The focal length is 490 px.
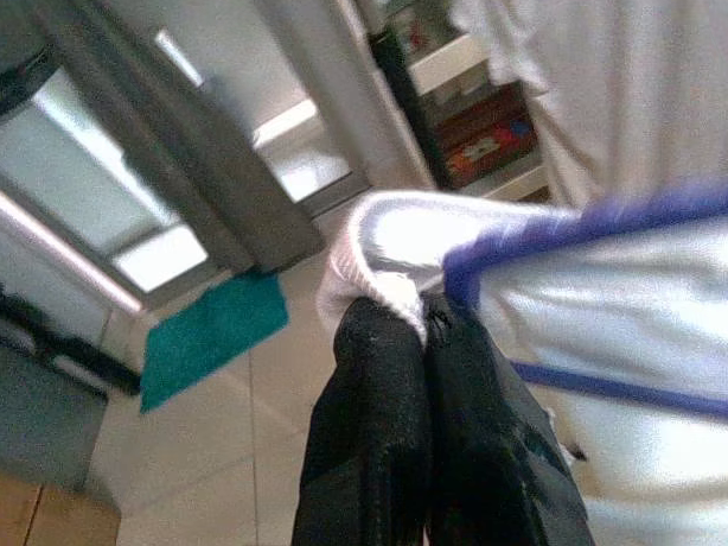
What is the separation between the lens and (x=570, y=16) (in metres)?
0.505

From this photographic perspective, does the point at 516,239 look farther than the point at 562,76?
No

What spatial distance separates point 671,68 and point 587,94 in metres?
0.091

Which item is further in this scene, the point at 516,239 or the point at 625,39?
the point at 625,39

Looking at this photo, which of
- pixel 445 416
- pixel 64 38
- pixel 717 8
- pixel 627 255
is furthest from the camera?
pixel 64 38

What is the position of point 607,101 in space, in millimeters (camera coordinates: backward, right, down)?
(-554, 285, -201)

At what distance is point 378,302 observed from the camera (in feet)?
0.262

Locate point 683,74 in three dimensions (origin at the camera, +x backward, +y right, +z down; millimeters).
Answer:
(-486, 330, -205)

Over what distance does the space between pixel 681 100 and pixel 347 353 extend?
23.27 inches

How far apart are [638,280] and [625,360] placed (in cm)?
2.0

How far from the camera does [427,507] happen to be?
0.062 meters

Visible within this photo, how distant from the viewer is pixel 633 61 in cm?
50.3

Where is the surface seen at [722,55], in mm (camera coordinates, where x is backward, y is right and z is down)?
(-456, 348, -211)

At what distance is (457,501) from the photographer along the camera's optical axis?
0.061m

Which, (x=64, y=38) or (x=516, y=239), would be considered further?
(x=64, y=38)

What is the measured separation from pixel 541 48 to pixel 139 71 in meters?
0.898

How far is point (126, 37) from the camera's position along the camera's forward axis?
103.0 centimetres

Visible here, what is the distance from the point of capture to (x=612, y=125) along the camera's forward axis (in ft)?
1.882

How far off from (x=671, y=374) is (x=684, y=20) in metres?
0.501

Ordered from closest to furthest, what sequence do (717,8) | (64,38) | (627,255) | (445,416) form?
(445,416) < (627,255) < (717,8) < (64,38)

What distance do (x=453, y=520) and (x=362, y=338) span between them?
0.027 meters

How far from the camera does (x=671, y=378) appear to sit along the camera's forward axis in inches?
3.88

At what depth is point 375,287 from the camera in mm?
81
